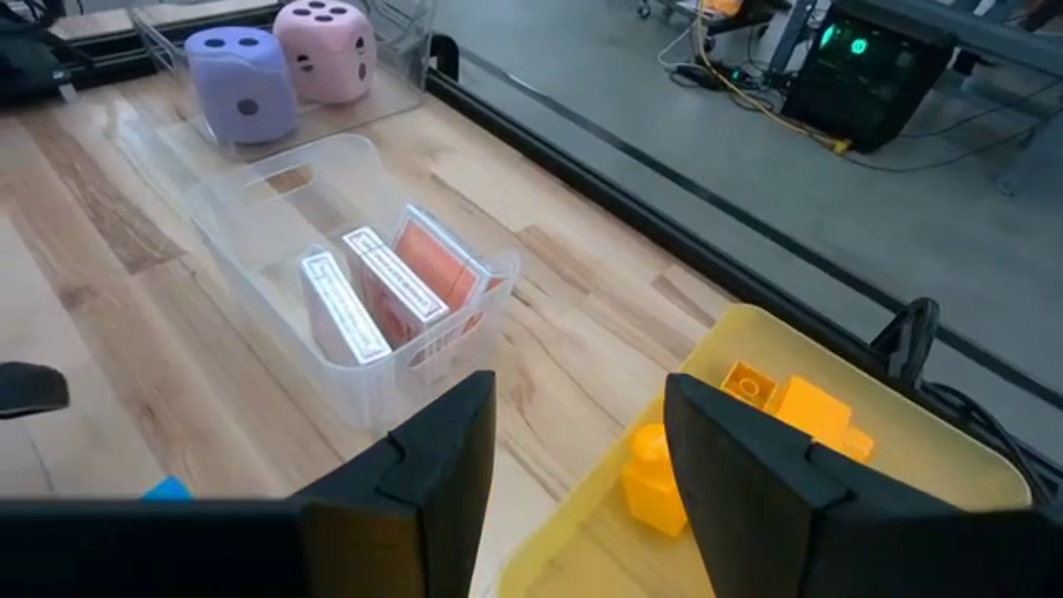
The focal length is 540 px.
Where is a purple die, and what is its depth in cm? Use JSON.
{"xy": [238, 65], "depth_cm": 47.0}
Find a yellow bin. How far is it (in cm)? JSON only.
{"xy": [592, 555], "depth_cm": 30.7}
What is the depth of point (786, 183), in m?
2.262
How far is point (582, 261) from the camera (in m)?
0.473
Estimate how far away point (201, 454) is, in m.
0.316
